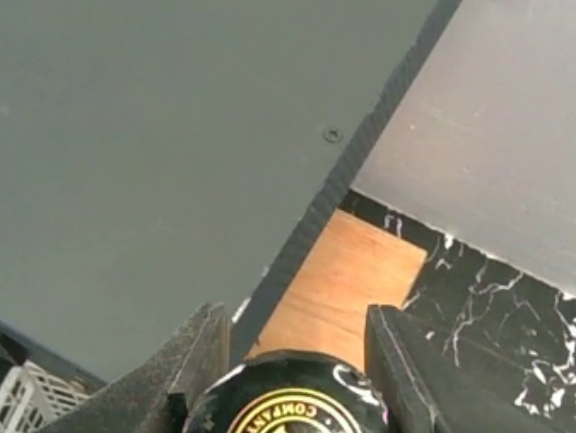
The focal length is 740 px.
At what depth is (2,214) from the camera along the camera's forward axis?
0.211 m

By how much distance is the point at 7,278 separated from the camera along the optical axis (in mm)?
201

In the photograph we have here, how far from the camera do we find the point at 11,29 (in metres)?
0.246

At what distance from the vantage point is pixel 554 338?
0.547 meters

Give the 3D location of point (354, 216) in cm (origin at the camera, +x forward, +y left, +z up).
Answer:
(59.4, -5.4, 0.0)

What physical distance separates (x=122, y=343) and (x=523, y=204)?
405 millimetres

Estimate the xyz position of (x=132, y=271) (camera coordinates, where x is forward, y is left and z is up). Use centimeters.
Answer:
(20.4, 4.2, -1.5)

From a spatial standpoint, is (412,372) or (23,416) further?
(23,416)

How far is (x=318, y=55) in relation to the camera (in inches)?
9.72

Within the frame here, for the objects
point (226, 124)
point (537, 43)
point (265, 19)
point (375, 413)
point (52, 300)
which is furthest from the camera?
point (537, 43)

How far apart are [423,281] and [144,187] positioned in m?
0.381

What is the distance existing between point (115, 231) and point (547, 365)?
1.362 feet

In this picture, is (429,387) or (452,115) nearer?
(429,387)

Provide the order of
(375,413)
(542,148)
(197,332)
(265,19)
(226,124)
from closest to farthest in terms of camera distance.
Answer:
(375,413) < (197,332) < (226,124) < (265,19) < (542,148)

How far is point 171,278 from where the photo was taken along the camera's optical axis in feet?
0.667

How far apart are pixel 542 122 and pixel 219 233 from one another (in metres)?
0.330

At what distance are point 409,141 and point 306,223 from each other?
0.338 m

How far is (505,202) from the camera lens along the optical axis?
1.780 feet

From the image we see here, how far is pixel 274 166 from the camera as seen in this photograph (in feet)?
0.734

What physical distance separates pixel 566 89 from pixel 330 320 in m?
0.220

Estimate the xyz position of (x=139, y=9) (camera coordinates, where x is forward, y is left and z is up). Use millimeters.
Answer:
(253, 50, 70)

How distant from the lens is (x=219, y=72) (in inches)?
9.50
